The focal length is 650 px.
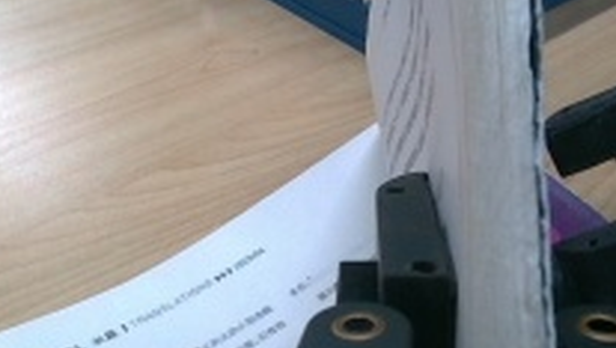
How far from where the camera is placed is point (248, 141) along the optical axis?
0.276 m

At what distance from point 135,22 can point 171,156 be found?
11.5 cm

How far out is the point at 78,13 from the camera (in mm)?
359

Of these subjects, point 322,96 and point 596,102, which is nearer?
point 596,102

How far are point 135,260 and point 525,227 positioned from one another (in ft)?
0.593

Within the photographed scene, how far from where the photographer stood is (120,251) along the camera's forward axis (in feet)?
0.748

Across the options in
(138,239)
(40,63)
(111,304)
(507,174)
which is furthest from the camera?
(40,63)

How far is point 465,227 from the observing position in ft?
0.242

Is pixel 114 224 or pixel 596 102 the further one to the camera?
pixel 114 224

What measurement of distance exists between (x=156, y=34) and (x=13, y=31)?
0.218 feet

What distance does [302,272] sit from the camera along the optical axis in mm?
218

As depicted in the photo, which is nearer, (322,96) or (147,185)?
(147,185)

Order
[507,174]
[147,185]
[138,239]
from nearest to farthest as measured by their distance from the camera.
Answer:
1. [507,174]
2. [138,239]
3. [147,185]

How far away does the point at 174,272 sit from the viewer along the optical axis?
8.65 inches

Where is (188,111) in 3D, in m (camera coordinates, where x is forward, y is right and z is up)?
(0.293, -0.050, 0.026)

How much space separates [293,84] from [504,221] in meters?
0.250

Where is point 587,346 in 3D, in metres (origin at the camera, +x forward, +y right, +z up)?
(0.068, 0.032, -0.019)

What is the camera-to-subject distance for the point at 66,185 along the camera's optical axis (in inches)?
10.00

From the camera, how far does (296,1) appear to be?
361 millimetres

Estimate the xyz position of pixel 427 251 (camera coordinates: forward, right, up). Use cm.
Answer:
(8.5, 1.6, -1.0)

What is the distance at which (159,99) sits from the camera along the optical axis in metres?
0.299

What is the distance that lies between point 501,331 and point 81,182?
0.715 ft

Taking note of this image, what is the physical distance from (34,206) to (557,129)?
18.7 centimetres
